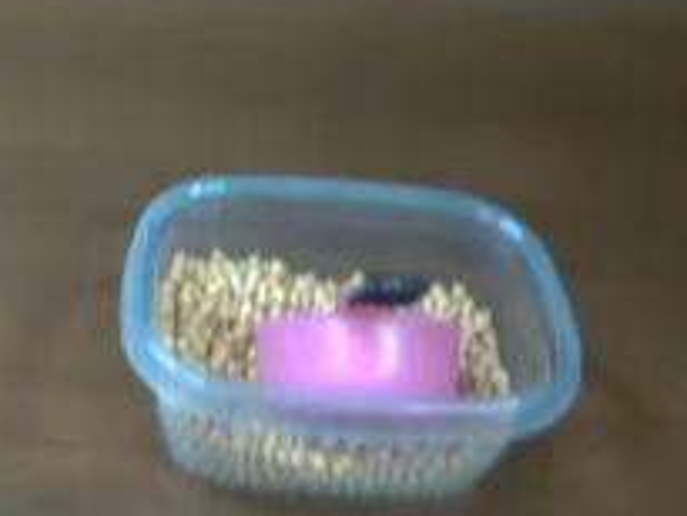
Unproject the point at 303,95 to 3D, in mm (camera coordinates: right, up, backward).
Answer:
(-24, 93, -619)

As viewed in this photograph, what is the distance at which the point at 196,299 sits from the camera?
1.380ft

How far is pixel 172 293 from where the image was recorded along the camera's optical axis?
1.363 ft

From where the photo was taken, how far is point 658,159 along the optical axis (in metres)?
0.628

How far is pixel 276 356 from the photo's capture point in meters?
0.381

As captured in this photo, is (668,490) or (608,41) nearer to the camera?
(668,490)

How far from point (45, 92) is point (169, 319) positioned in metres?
0.230

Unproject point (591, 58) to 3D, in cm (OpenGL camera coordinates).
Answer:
(15.1, 12.5, -70.1)

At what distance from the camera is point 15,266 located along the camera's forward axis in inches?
18.77

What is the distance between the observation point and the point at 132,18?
25.59 inches

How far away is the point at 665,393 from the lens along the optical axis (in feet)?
1.622

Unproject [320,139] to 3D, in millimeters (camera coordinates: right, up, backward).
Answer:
(-14, 65, -591)

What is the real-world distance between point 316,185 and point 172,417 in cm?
11.1

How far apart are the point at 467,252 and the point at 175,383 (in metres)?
0.150

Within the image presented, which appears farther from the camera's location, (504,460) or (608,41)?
(608,41)

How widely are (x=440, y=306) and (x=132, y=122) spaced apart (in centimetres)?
21.4

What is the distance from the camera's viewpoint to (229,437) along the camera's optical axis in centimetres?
38.2

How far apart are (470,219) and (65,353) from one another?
0.173m

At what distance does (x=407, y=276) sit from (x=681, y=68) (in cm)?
33.4

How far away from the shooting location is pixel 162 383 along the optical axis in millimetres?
357
